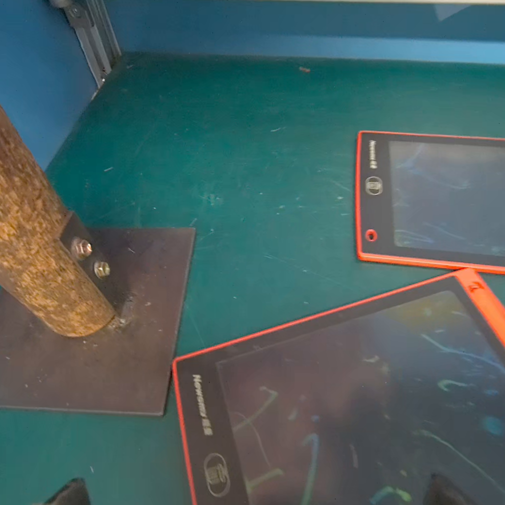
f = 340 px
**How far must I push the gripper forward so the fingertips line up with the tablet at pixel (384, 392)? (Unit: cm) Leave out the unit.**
9.1

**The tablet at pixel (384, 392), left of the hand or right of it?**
right

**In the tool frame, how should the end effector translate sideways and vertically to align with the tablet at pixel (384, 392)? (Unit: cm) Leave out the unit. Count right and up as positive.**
7.6, -5.2

